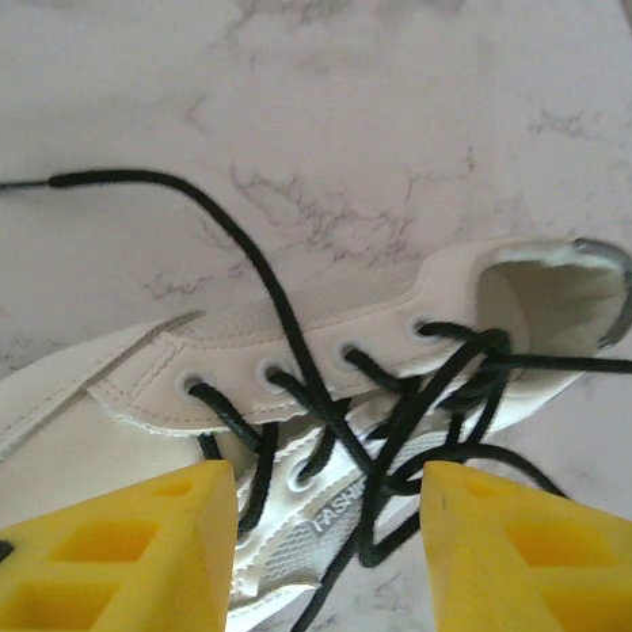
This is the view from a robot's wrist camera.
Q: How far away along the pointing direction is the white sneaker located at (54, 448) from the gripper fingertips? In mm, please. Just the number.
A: 13
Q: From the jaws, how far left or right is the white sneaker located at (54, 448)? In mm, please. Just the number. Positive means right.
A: -57
